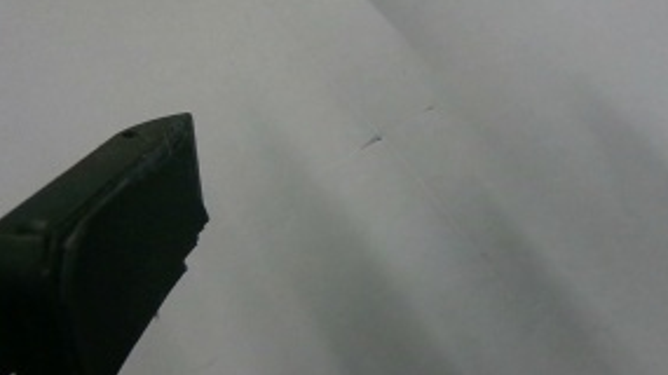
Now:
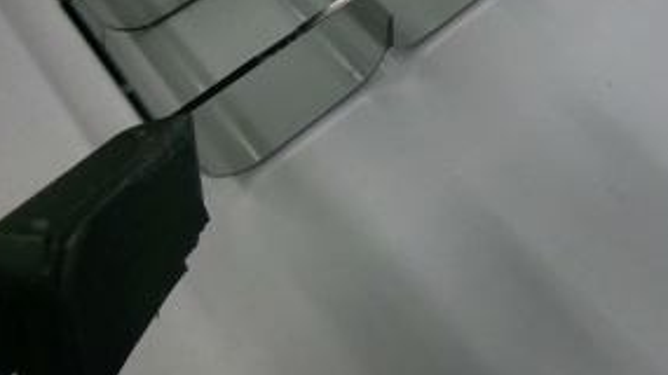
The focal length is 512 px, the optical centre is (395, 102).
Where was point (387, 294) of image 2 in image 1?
[558, 44]
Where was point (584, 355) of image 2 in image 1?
out of view
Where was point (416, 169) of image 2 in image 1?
out of view
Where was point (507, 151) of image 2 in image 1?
out of view
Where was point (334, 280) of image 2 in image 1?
[514, 31]
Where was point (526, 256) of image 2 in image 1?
out of view
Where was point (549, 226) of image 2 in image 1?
out of view
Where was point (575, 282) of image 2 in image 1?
out of view
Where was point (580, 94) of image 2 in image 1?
out of view
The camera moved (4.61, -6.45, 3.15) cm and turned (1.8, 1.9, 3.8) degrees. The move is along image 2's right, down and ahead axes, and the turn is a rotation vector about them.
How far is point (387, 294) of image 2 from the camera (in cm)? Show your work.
Match in image 1: (558, 44)
Lens distortion: small
Corrected for the turn = (558, 44) rotated by (-1.8, -1.9, -3.8) degrees = (535, 51)
Shift in y = 51 - 294 = -243 px
Pixels from centre = 51 - 102 = -51 px
Depth = (focal length × move down - pixels from centre × move ahead) / shift = (512 × (-6.45) - (-51) × 3.15) / (-243) = (-3302.4 - (-160.65)) / (-243) = -3141.75 / (-243) = 12.9 cm
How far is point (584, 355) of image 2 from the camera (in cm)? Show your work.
Match in image 1: out of view, so can't triangulate
Depth by eye ≈ 12.3 cm
